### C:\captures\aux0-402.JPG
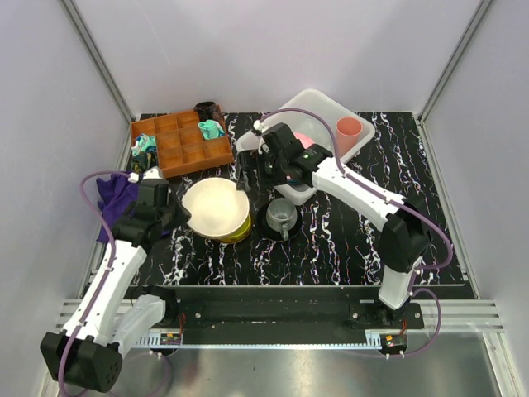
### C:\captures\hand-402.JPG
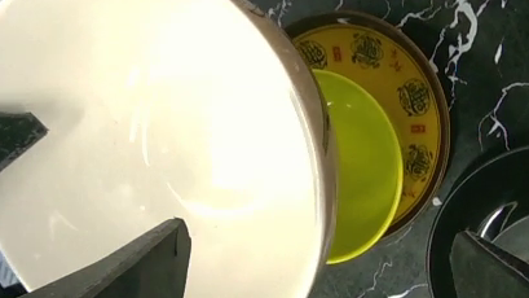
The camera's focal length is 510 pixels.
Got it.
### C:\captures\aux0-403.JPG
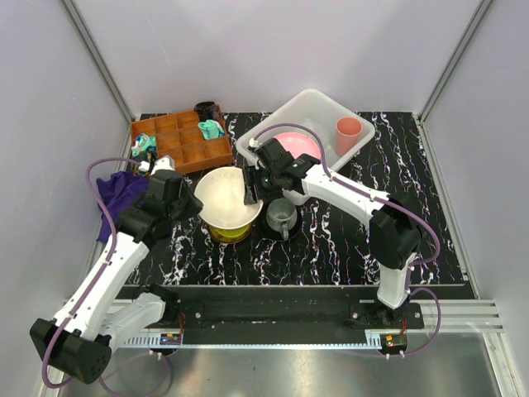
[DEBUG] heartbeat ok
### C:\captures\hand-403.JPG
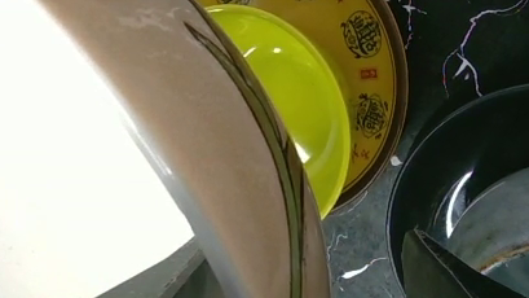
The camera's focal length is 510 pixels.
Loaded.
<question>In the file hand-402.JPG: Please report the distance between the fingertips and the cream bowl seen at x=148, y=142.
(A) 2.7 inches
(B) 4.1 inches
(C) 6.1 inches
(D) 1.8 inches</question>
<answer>C</answer>
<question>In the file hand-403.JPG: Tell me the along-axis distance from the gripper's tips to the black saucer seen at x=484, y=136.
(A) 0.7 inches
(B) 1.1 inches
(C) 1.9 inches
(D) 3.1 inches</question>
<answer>D</answer>
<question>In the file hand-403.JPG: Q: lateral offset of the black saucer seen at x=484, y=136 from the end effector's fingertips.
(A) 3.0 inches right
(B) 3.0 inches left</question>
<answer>A</answer>
